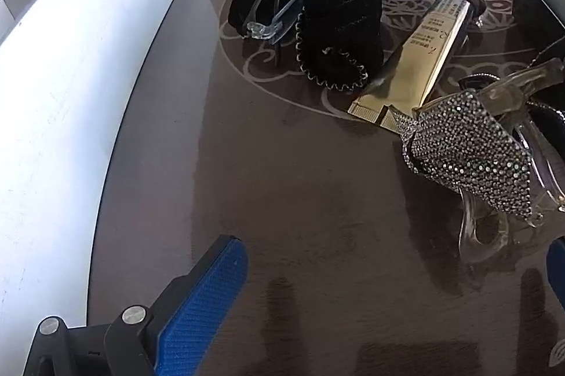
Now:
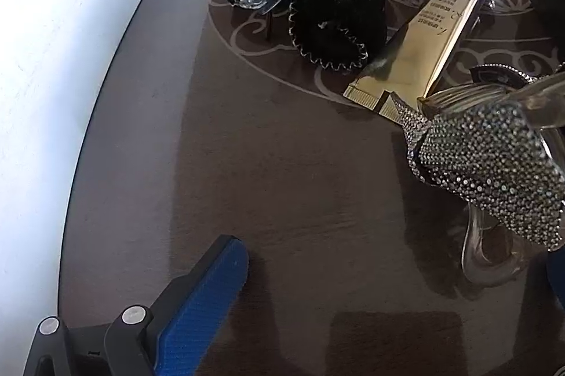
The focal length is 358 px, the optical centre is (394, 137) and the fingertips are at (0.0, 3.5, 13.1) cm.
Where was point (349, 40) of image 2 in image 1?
[350, 62]
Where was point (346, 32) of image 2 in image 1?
[347, 56]
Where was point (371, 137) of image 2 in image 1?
[375, 148]
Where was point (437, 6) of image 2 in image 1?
[427, 28]
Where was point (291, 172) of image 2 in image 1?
[304, 181]
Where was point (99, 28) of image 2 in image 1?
[120, 61]
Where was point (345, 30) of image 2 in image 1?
[346, 54]
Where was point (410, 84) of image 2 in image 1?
[407, 99]
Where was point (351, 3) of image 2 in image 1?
[350, 30]
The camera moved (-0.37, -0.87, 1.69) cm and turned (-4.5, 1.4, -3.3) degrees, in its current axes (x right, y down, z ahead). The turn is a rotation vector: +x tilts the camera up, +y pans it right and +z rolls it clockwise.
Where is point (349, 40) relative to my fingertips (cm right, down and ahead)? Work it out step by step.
Same point in image 1: (350, 62)
Lens distortion: too large to triangulate
Depth by eye ≈ 14.3 cm
Right of the camera ≈ -1.9 cm
Down from the camera ≈ -4.0 cm
From the fingertips = (right, down, depth) - fingertips = (-1.9, -4.0, 14.3) - (0.0, 3.5, 13.1) = (-1.9, -7.5, 1.2) cm
Is that point where the fingertips would close? no
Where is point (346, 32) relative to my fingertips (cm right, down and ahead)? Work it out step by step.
Same point in image 1: (347, 56)
Lens distortion: small
Without the rotation = (347, 56) rotated by (4.5, -1.4, 3.3) degrees = (343, 23)
Shift in y = 23 - 32 = -9 px, too small to triangulate
Depth by eye ≈ 13.9 cm
Right of the camera = (x - centre x) · depth / focal length = (346 - 394) · 13.9 / 358 = -1.9 cm
Down from the camera = (y - centre y) · depth / focal length = (32 - 137) · 13.9 / 358 = -4.1 cm
From the fingertips = (right, down, depth) - fingertips = (-1.9, -4.1, 13.9) - (0.0, 3.5, 13.1) = (-1.9, -7.6, 0.8) cm
Is that point where the fingertips would close? no
